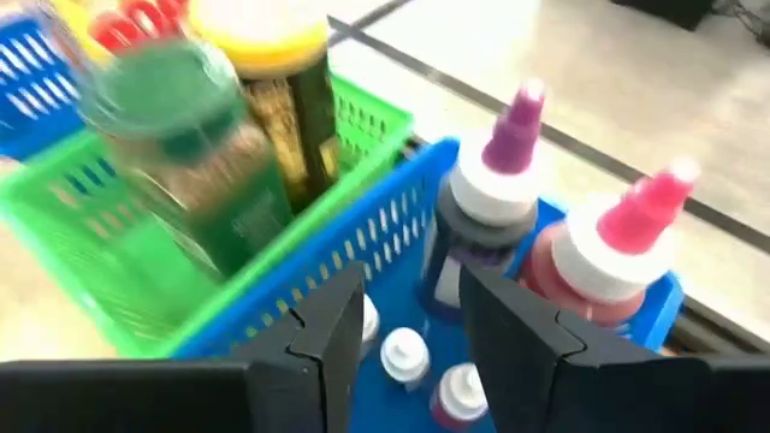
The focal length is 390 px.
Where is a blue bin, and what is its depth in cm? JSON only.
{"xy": [375, 235], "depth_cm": 17.7}
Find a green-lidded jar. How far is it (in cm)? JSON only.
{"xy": [161, 102], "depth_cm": 11.0}
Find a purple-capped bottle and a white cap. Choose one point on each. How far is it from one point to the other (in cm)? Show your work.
Purple-capped bottle: pixel (485, 218), depth ≈ 12.2 cm
White cap: pixel (404, 356), depth ≈ 14.2 cm
Gap across the image ≈ 5.6 cm
Depth gap = 14.2 - 12.2 = 2.0 cm
Total distance = √(gap across the image² + depth gap²) = √(5.6² + 2.0²) = 5.9 cm
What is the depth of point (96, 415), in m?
0.04
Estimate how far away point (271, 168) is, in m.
0.15
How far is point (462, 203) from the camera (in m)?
0.12
